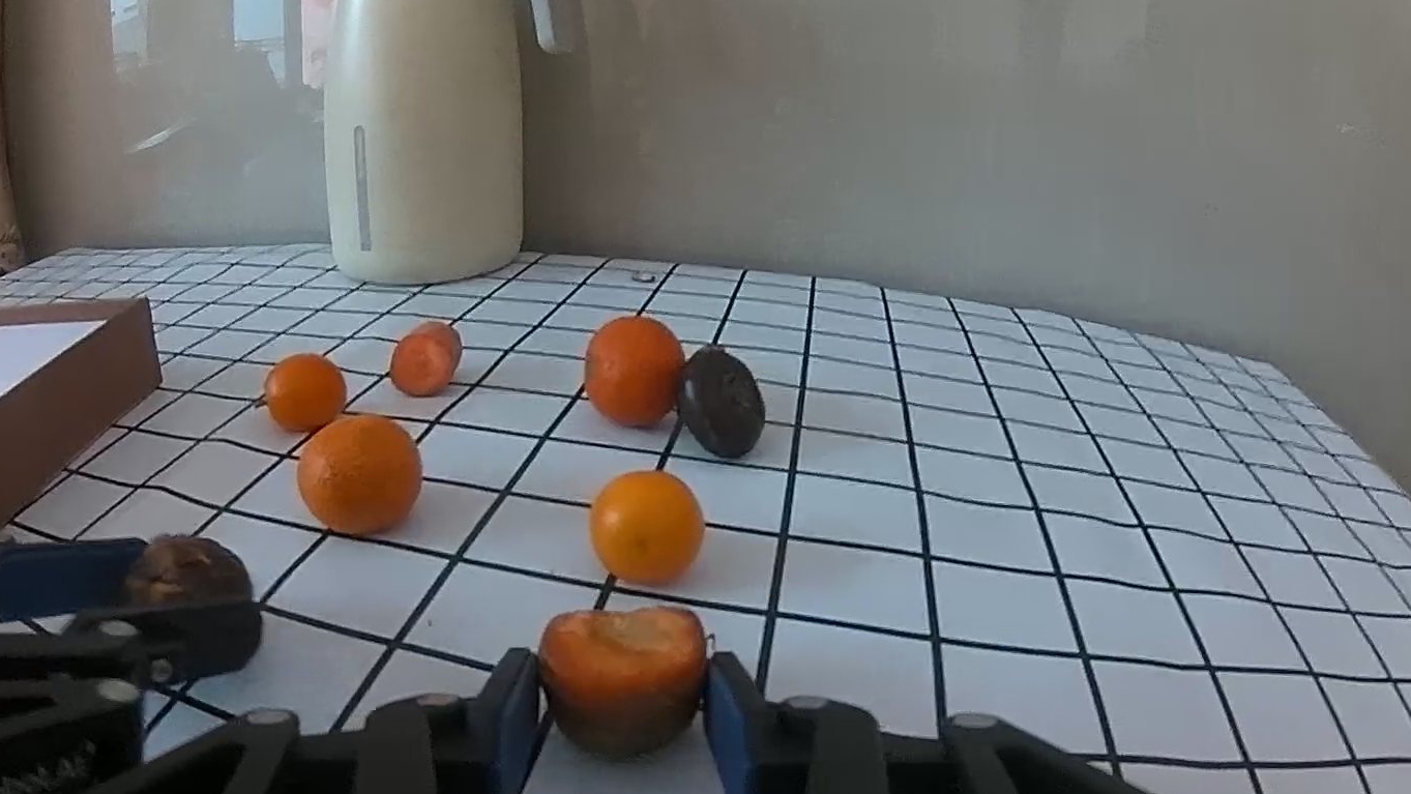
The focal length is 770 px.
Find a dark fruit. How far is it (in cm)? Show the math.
Pixel: (718, 402)
Edge pixels: (685, 367), (758, 439)
Apparent span = √((758 − 685)² + (439 − 367)²) = 103 px
Actual span ≈ 3.8 cm
Depth = focal length × actual span ÷ apparent span = 770 × 3.8 ÷ 103 = 28.4 cm
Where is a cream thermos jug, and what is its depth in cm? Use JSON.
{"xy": [424, 56], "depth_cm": 40.8}
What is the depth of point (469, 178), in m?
0.455
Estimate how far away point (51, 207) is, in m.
0.665
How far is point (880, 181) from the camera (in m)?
0.488
